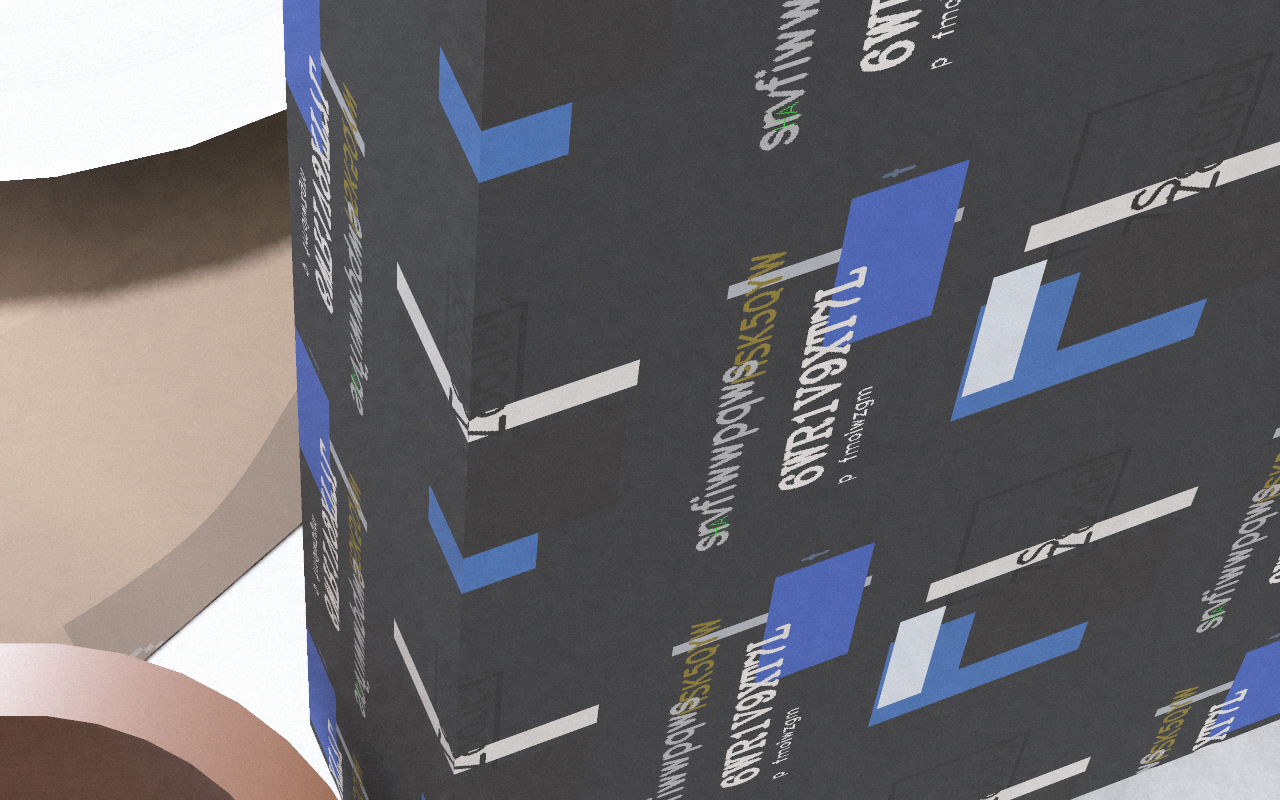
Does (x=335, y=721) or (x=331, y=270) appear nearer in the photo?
(x=331, y=270)

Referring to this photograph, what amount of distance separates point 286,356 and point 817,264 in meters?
0.211

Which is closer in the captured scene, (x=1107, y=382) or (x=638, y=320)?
(x=638, y=320)

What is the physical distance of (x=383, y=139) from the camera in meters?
0.357

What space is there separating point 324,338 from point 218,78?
0.154m

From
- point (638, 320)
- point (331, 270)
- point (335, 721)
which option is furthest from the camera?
point (335, 721)

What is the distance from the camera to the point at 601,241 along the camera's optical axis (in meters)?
0.343

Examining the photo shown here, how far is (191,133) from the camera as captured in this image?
0.558 metres

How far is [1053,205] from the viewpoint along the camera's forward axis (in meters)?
0.375

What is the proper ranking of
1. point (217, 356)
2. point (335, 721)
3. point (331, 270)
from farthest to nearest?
point (217, 356), point (335, 721), point (331, 270)

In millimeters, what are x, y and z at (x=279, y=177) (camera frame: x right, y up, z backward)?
(-56, 35, -579)

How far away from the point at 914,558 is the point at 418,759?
0.067m

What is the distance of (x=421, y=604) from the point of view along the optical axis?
1.373ft

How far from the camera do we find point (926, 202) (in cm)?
36.3

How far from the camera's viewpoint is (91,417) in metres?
0.556

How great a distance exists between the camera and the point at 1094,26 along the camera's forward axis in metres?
0.347

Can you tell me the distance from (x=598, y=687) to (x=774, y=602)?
0.023 metres

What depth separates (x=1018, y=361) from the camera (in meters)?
0.402

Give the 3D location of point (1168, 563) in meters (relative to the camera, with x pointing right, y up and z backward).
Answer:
(0.067, -0.021, -0.472)

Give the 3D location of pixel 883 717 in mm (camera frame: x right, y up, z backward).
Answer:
(31, -40, -476)

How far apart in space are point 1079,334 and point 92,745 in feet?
0.503

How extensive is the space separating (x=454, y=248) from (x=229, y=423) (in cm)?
21.9

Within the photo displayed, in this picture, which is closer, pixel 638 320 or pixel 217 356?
pixel 638 320
